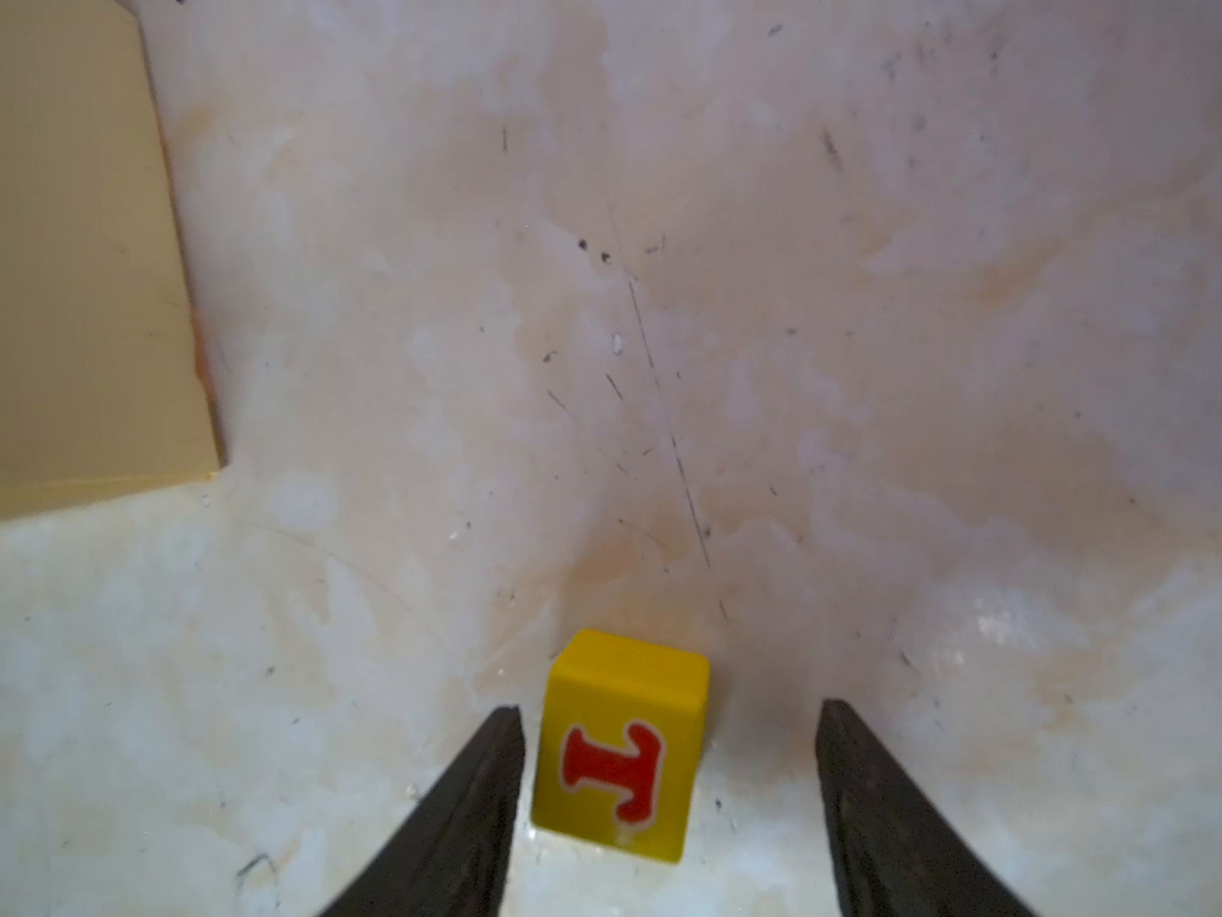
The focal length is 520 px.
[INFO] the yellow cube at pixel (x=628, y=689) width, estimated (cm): 2.9
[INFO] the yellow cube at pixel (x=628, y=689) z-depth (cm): 9.2
